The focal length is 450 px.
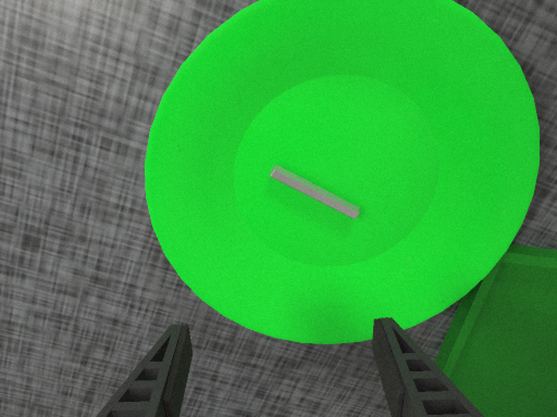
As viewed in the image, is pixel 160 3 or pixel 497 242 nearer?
pixel 160 3

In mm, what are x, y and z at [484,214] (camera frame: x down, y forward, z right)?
(3, 245, 112)

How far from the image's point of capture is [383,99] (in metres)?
0.227

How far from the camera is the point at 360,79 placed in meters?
0.222

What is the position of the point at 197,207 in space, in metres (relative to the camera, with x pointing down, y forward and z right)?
(0.000, 0.240, -0.043)

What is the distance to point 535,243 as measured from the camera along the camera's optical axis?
0.274 m

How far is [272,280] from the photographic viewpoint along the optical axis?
266 millimetres

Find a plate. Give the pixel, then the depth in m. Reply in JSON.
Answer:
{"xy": [358, 134], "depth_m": 0.235}

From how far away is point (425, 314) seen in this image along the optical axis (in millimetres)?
265

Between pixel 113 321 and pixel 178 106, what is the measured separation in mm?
156

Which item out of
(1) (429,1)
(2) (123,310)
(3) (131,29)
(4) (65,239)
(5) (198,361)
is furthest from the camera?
(5) (198,361)

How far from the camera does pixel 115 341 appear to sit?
0.967 feet

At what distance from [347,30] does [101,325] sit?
9.01 inches

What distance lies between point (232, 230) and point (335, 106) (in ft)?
0.289

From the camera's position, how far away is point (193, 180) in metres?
0.233

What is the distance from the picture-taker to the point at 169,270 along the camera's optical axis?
0.893 feet

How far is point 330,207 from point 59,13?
16.5 centimetres

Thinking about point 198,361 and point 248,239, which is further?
point 198,361
